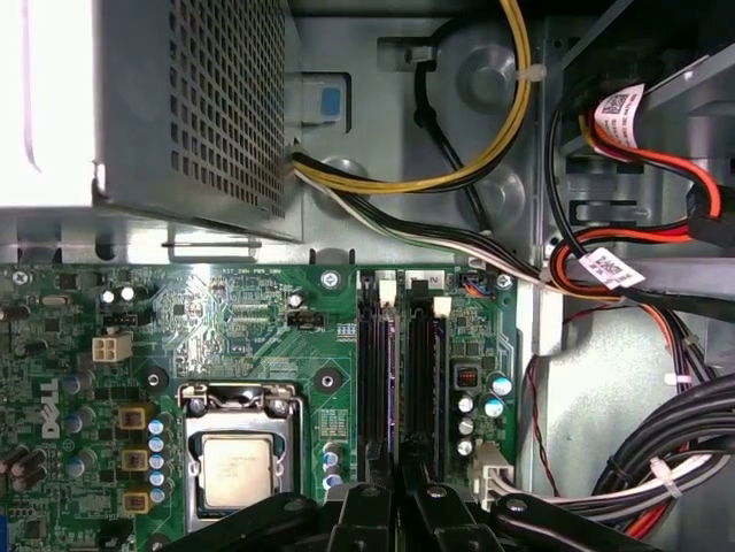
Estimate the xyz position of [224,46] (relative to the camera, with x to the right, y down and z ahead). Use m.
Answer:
(-0.030, -0.049, 0.094)

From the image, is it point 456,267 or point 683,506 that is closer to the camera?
point 456,267

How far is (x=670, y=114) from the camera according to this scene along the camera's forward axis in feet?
0.442

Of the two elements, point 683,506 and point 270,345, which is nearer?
point 270,345

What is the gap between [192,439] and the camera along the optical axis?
191mm

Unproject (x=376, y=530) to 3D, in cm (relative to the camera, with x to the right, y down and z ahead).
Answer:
(0.2, 4.6, 8.5)

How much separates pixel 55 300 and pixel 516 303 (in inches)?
7.72

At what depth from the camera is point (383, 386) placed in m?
0.188

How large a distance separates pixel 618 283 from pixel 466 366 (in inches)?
3.02

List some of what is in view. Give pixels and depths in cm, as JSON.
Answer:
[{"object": "power supply", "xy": [173, 102], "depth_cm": 6.9}]

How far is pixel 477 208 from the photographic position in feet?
0.646

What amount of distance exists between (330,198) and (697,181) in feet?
0.431

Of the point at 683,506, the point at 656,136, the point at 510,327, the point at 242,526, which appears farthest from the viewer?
the point at 683,506

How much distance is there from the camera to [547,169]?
135 millimetres

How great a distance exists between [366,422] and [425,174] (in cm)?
10.9

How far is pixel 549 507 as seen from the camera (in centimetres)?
9.7

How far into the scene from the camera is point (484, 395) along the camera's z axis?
0.189 m

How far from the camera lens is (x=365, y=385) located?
7.47 inches
